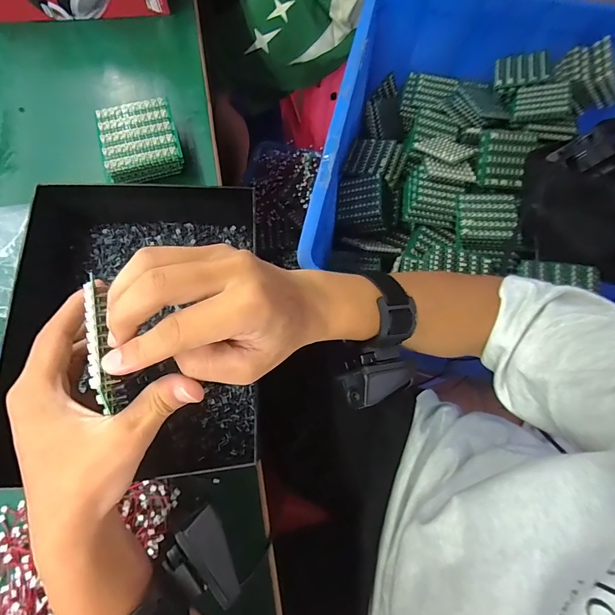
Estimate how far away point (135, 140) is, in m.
0.398
